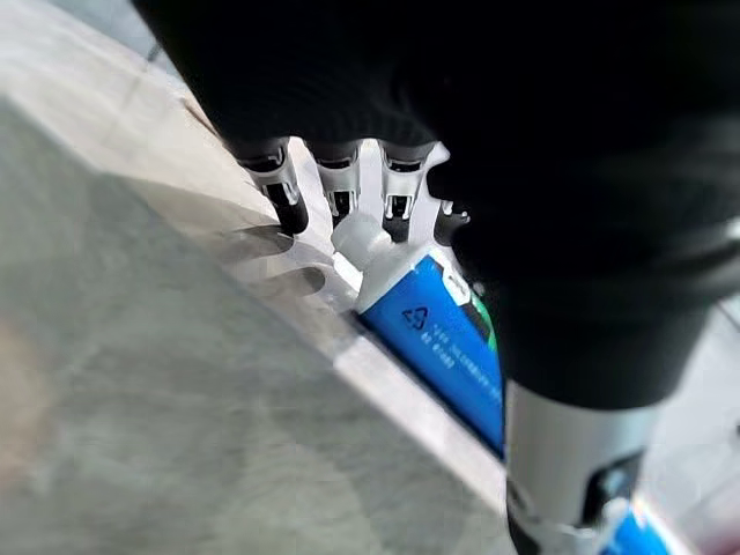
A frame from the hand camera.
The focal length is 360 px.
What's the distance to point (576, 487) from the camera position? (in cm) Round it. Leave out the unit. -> 8
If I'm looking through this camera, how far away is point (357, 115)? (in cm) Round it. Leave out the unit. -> 7
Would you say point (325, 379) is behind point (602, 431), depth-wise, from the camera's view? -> yes
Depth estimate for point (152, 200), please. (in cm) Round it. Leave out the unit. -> 11
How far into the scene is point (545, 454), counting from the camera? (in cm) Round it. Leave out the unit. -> 8
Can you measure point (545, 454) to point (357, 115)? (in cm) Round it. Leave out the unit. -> 8
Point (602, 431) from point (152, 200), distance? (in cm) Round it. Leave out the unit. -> 13
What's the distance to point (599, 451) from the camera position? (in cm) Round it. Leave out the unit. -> 8
